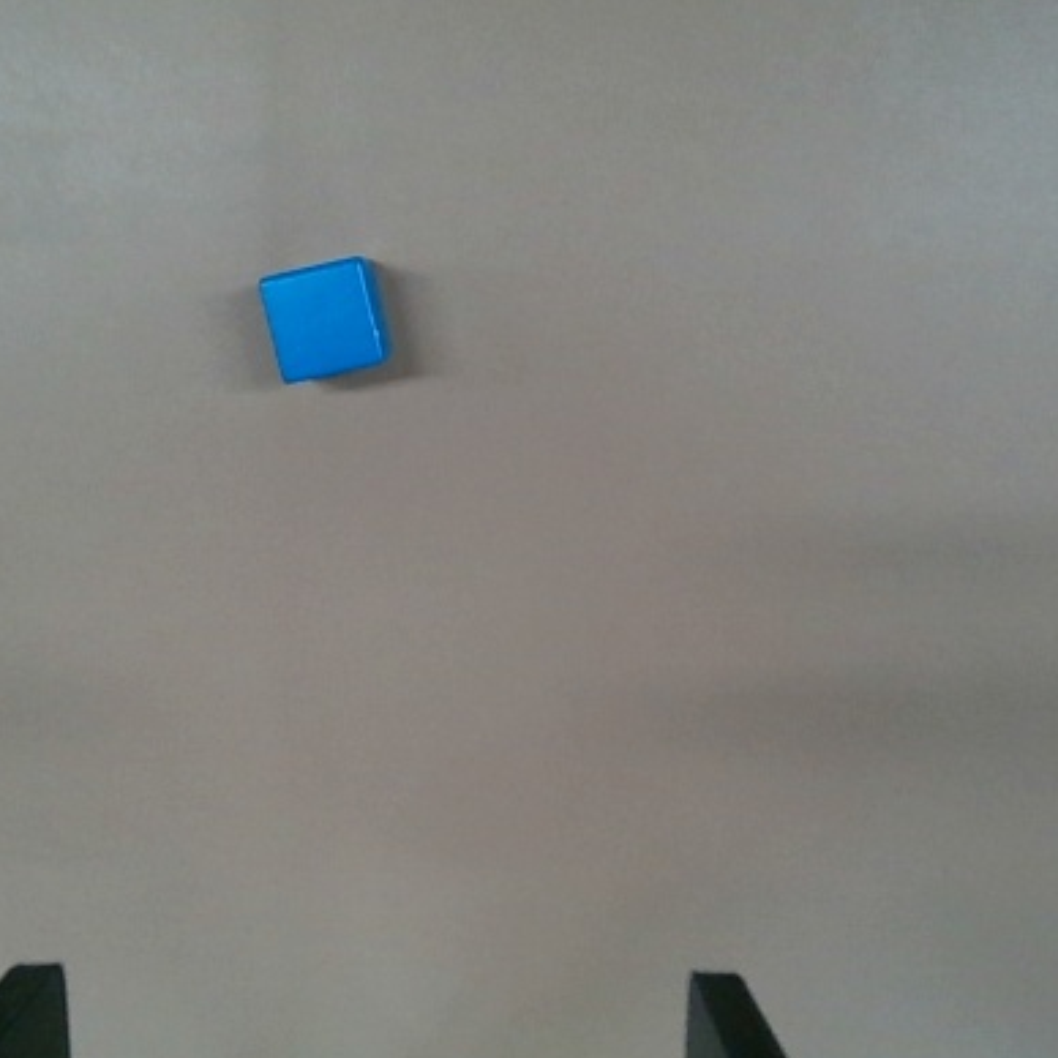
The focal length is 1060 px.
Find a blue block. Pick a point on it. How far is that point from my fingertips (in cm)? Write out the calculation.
Where the fingertips would meet: at (390, 996), depth ≈ 16.4 cm
Blue block: at (323, 309), depth ≈ 49.1 cm
Forward = object depth − fingertip depth = 49.1 − 16.4 = 32.7 cm
Right of the fingertips ≈ -5.3 cm
Down from the fingertips ≈ -20.1 cm
Distance = √(forward² + right² + down²) = √(32.7² + (-5.3)² + (-20.1)²) = 38.7 cm
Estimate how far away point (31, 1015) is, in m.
0.136
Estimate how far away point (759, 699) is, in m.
0.591
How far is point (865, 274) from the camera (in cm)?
52.3
